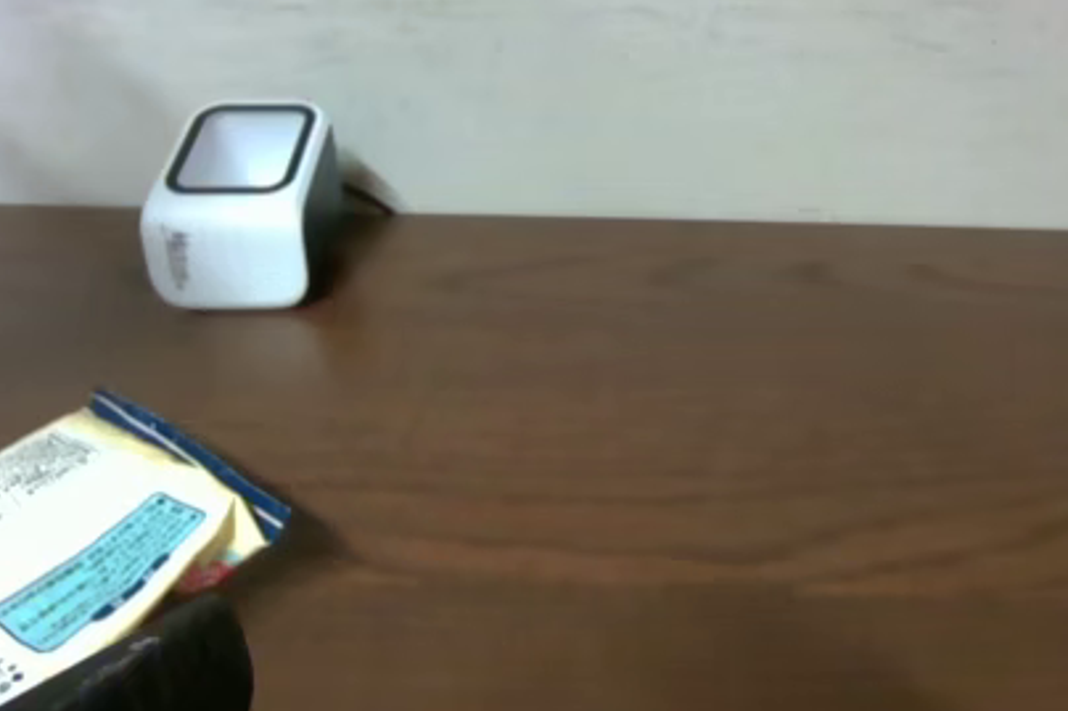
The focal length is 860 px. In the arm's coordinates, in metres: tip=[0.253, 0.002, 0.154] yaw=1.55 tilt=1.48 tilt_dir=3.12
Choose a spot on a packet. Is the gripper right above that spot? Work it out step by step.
Packet: pixel (11, 572)
Where the gripper would land: below the picture
Gap right in the picture ≈ -0.204 m
Gap up in the picture ≈ 0.131 m
Picture right, in the arm's axes = (cos(yaw), sin(yaw)) = (cos(1.55), sin(1.55)) = (0.021, 1.000)
Picture up, in the arm's axes = (-sin(yaw), cos(yaw)) = (-1.000, 0.021)
Move = gap right * picture right + gap up * picture up = -0.204 * (0.021, 1.000) + 0.131 * (-1.000, 0.021) = (-0.135, -0.201) m
Goal = tip + move = (0.253, 0.002) + (-0.135, -0.201) = (0.118, -0.199) m
Distance to move = sqrt((-0.135)^2 + (-0.201)^2) = 0.242 m
Lined up (within 0.02 m)? 0.242 >= 0.02, so no
